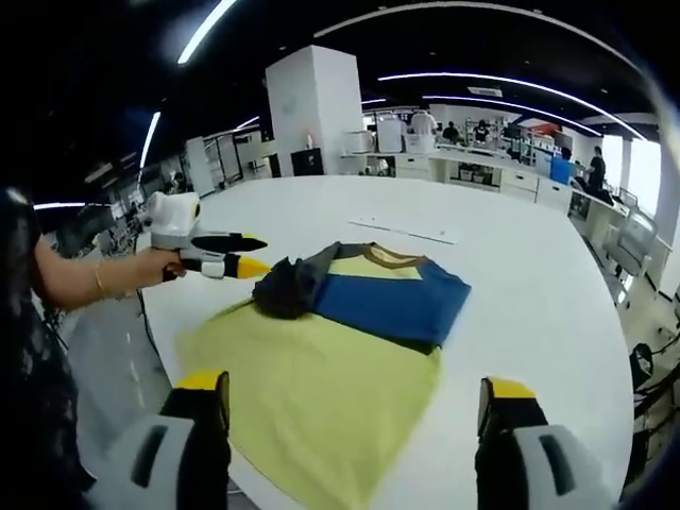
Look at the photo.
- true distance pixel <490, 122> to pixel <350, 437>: 667 centimetres
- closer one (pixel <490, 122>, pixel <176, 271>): Pixel <176, 271>
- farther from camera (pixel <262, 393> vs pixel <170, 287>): Pixel <170, 287>
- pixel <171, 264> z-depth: 24 centimetres
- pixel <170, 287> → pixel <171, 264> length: 31 centimetres
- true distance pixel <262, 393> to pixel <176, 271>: 21 centimetres
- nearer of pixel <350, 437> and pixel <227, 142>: Pixel <350, 437>
